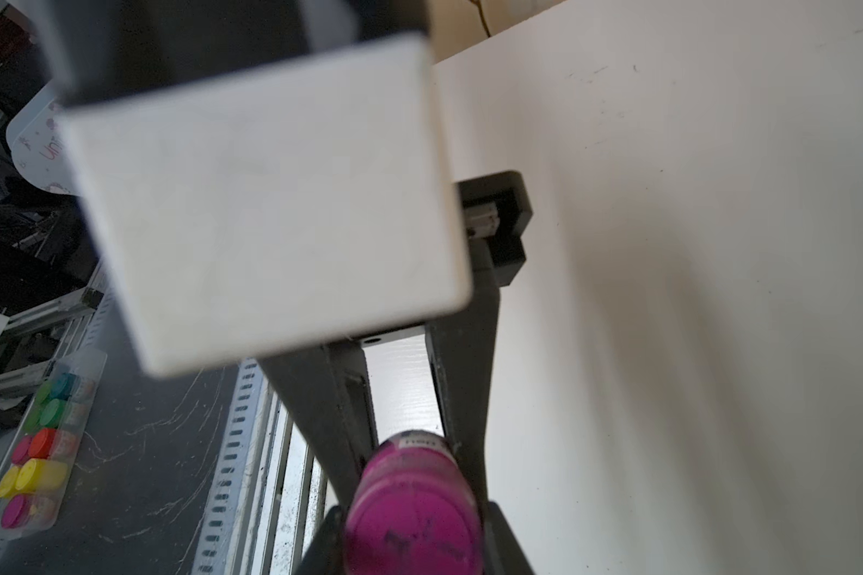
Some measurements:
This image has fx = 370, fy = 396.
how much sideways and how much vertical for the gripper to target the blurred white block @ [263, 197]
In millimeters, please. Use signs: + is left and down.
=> (17, -81)
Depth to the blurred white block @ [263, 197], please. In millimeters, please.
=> 41
